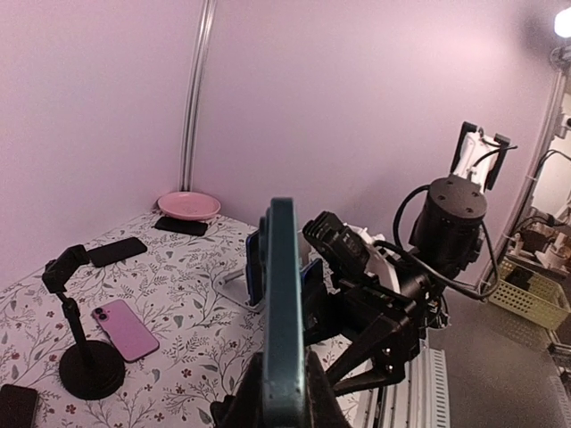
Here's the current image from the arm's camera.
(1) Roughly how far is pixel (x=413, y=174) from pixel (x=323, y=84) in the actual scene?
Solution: The real-world distance between pixel (x=413, y=174) and pixel (x=323, y=84) is approximately 34.3 cm.
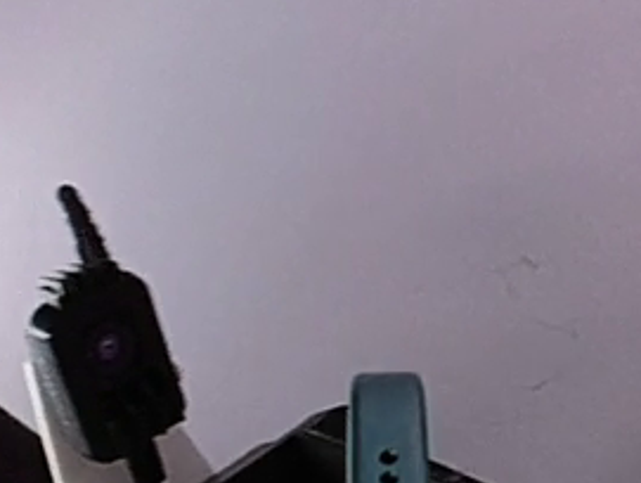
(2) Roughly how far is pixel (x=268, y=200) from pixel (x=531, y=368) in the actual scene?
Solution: The real-world distance between pixel (x=268, y=200) and pixel (x=531, y=368) is approximately 27.0 cm.
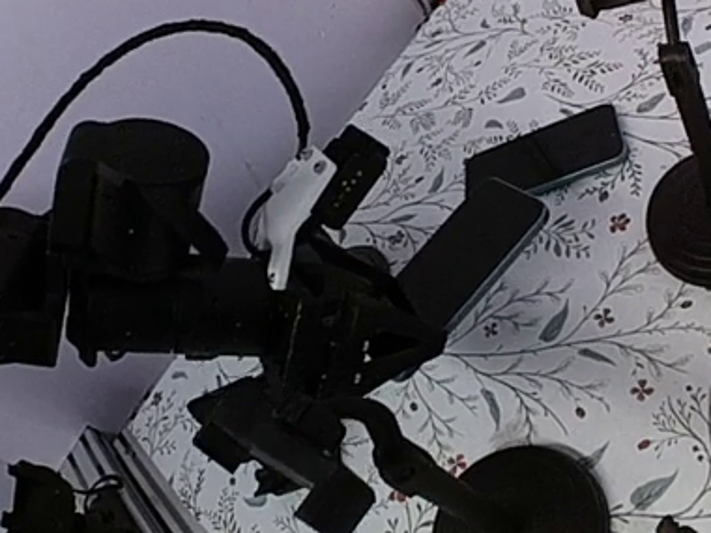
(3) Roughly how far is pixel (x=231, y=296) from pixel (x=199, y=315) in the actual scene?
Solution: The real-world distance between pixel (x=231, y=296) and pixel (x=199, y=315) is approximately 2.0 cm.
